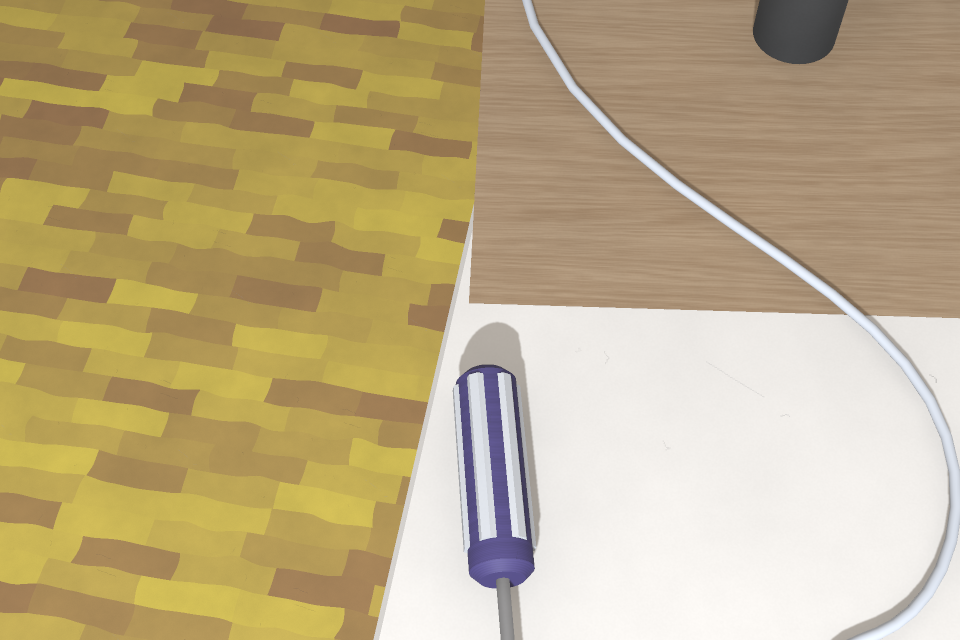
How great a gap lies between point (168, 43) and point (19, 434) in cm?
52.4

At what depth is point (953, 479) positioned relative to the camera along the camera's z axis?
1.372ft

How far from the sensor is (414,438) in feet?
4.079

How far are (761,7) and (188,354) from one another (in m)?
0.897

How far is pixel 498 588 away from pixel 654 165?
181 mm

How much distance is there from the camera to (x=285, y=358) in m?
1.292

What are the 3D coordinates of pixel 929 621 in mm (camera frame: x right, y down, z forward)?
(139, 93, 397)

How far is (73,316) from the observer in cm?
132.0

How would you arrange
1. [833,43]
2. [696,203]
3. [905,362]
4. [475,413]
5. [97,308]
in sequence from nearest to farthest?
[475,413] < [905,362] < [696,203] < [833,43] < [97,308]

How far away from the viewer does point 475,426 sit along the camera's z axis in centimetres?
41.0

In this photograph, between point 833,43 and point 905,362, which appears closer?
point 905,362

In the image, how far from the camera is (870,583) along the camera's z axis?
403mm

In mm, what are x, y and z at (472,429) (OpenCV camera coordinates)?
(-2, 35, 411)

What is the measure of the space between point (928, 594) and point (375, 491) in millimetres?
854

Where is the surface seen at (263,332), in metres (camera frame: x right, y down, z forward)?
(-0.221, 0.013, 1.308)

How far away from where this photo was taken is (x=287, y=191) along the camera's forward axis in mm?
1405

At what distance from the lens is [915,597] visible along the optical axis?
1.305 ft

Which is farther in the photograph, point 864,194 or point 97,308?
point 97,308

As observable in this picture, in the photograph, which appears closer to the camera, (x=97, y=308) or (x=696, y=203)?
(x=696, y=203)

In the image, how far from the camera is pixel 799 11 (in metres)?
0.495

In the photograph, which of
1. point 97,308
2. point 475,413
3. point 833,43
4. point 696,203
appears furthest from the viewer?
point 97,308

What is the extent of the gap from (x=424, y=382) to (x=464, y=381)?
856 millimetres

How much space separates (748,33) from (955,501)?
8.47 inches
